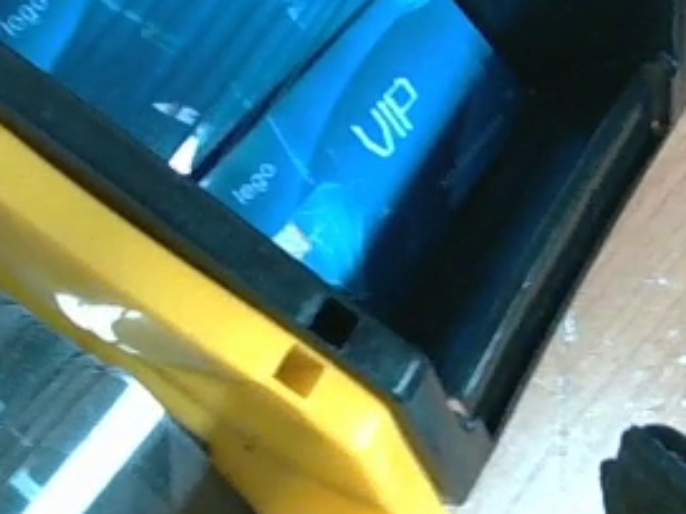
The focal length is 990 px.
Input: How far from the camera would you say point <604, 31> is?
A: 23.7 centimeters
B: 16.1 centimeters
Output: A
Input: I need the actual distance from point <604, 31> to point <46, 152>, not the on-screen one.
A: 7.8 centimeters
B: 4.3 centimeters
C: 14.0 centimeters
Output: C
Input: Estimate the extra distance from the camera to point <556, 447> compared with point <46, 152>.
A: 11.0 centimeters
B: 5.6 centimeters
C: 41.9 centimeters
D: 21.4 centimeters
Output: A
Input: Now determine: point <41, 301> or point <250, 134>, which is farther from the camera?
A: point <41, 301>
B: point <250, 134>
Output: B
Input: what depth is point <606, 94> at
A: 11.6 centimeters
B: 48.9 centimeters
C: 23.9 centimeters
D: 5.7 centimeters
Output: C
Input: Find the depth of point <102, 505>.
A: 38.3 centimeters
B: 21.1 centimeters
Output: B
